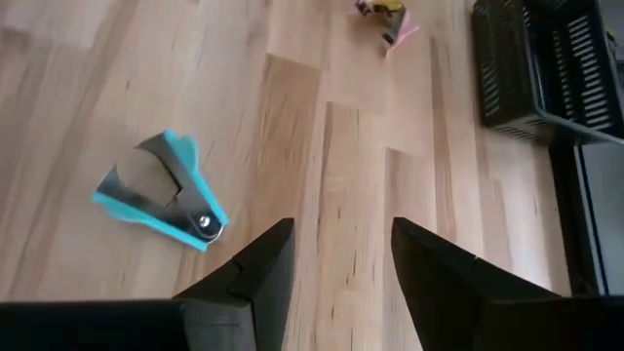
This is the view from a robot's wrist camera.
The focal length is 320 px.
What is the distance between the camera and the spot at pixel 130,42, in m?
0.169 meters
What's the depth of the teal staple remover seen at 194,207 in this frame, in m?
0.154 meters
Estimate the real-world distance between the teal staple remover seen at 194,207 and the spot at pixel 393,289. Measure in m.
0.131 meters
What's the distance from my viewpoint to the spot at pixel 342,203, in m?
0.200 meters
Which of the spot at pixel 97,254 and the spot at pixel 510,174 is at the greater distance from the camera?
the spot at pixel 510,174
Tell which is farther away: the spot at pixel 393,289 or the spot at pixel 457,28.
the spot at pixel 457,28
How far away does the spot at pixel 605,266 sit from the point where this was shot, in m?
0.266 meters
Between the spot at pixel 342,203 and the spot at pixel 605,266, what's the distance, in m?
0.246 meters
